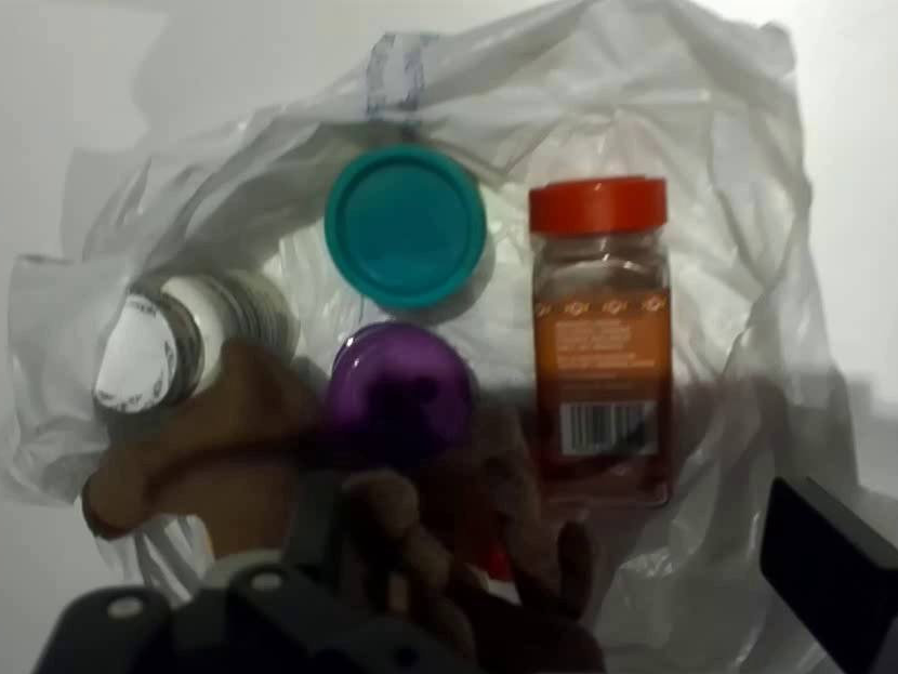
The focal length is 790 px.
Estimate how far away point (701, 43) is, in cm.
23.2
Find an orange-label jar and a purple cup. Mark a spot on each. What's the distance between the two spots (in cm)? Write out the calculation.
Orange-label jar: pixel (605, 358), depth ~ 24.8 cm
Purple cup: pixel (400, 385), depth ~ 26.0 cm
Gap in the image plane ~ 6.5 cm
Depth gap = 26.0 - 24.8 = 1.2 cm
Distance = sqrt(gap in the image plane**2 + depth gap**2) = sqrt(6.5**2 + 1.2**2) = 6.6 cm
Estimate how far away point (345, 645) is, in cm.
9.3
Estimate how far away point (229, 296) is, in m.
0.284
